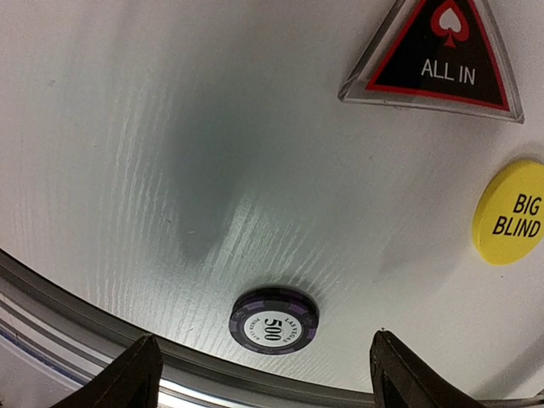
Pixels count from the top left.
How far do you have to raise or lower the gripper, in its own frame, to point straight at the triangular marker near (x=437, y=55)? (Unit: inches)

3.8 in up

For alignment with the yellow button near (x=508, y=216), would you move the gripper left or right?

right

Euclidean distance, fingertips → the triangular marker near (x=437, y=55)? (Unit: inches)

4.4 in

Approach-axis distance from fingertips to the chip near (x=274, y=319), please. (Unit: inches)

1.0 in

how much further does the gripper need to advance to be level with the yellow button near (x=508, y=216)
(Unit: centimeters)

1.9 cm

